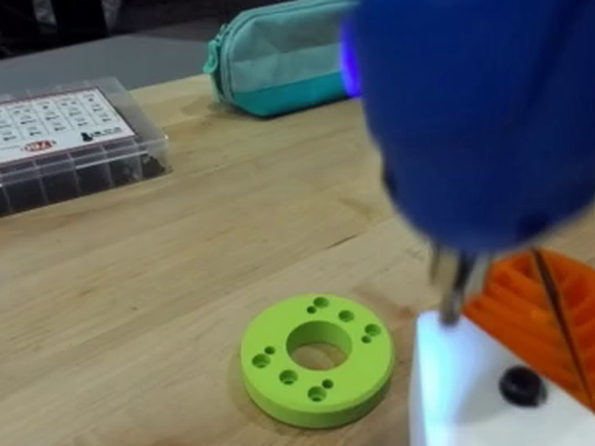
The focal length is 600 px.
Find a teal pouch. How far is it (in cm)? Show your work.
Location: (278, 55)
Edges: (274, 3), (296, 110)
Size in the image = √((296 − 274)² + (110 − 3)²) = 109 px
True size ≈ 10.1 cm
Depth = focal length × true size ÷ size in the image = 600 × 10.1 ÷ 109 = 55.6 cm
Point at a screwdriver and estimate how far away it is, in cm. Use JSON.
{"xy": [516, 90], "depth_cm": 7.4}
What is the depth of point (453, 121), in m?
0.08
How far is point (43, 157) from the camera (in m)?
0.44
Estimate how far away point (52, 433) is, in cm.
30.8
